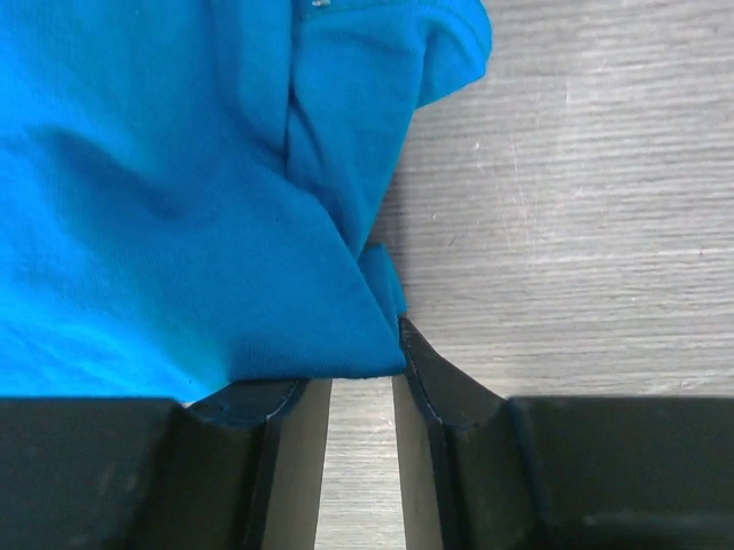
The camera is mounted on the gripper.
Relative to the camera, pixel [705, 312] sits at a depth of 143 millimeters.
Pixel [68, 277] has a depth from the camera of 114 millimeters.
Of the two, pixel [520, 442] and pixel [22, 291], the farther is pixel [22, 291].
